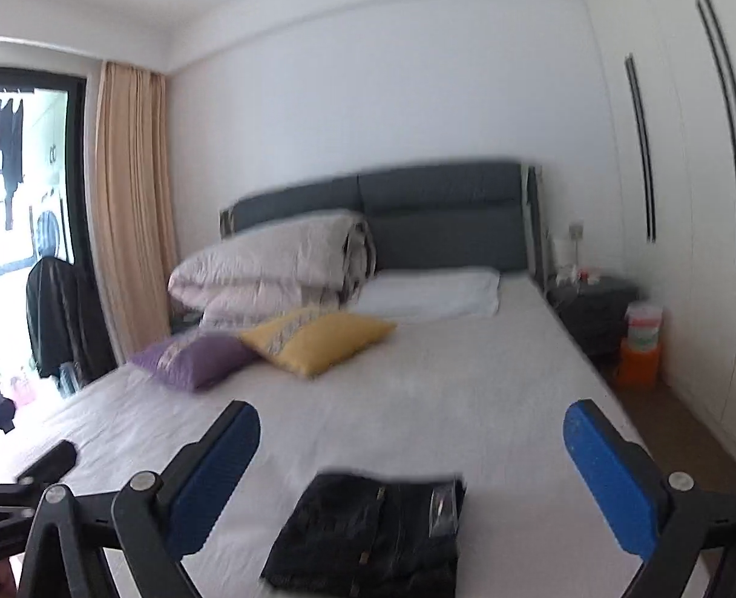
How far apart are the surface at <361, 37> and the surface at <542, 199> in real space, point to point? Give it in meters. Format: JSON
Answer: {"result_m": 1.6}
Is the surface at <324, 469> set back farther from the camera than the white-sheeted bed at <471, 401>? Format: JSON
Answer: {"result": false}
